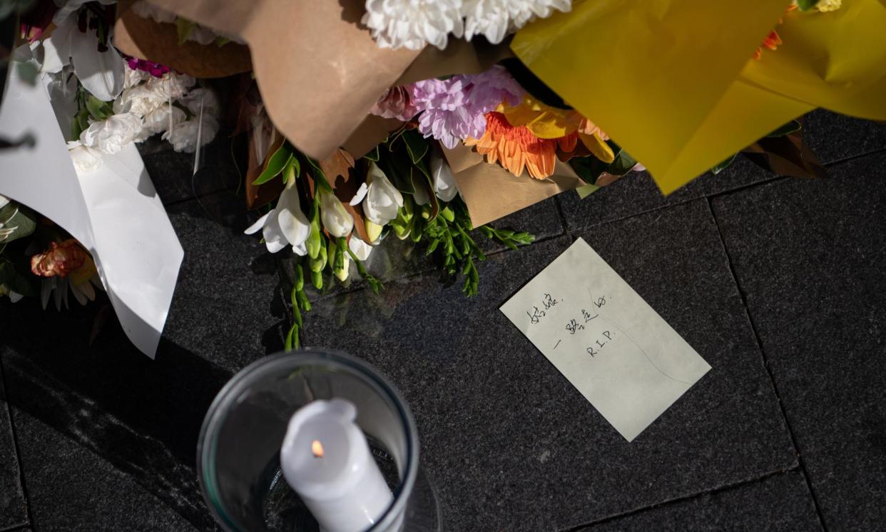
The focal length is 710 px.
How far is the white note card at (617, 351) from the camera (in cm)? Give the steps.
Opposite edges: (541, 271), (670, 406)
True size ≈ 21.8 cm
Size in the image = √((670 - 541)² + (406 - 271)²) = 187 px
Distance from the camera = focal length × true size / size in the image = 710 × 21.8 / 187 = 82.8 cm
